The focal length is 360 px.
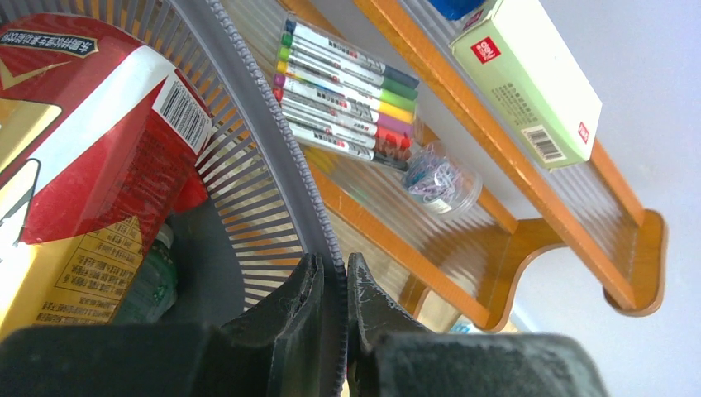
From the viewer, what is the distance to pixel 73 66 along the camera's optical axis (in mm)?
116

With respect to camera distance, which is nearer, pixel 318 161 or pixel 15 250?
pixel 15 250

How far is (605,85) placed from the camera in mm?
293

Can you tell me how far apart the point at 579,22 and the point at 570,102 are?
99 millimetres

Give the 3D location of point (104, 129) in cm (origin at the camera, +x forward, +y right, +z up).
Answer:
(11.2, -8.0, 2.3)

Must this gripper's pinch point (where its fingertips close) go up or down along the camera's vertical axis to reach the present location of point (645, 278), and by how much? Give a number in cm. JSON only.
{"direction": "down", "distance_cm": 4.3}

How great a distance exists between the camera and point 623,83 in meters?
0.285

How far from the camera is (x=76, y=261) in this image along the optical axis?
111 mm

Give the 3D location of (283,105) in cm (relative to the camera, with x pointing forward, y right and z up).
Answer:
(28.1, -5.6, 7.6)

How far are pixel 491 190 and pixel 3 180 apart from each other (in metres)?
0.419

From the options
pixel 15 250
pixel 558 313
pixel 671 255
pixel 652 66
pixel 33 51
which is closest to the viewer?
pixel 15 250

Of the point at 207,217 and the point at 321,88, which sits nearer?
the point at 207,217

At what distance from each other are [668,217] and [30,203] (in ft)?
1.586

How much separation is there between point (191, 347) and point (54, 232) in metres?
0.104

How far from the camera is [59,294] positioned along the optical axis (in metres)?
0.107

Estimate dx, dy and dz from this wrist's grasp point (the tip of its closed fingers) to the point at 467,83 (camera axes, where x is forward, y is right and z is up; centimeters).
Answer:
(8.4, 8.1, 10.2)

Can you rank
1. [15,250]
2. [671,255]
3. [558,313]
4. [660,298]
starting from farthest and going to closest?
[558,313] → [671,255] → [660,298] → [15,250]

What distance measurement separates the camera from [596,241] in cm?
31.7

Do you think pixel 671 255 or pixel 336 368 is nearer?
pixel 336 368

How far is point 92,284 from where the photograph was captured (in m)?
0.117

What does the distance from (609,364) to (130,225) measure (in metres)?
0.822

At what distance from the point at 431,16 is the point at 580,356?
215mm

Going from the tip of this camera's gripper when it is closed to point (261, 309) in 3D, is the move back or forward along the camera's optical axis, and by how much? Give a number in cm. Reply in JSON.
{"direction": "back", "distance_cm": 6.2}

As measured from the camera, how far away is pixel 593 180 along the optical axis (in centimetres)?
30.6

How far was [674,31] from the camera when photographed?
24.7 centimetres

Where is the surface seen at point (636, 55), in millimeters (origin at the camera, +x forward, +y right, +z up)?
(268, 213, 111)

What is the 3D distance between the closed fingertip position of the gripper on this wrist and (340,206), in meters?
0.163
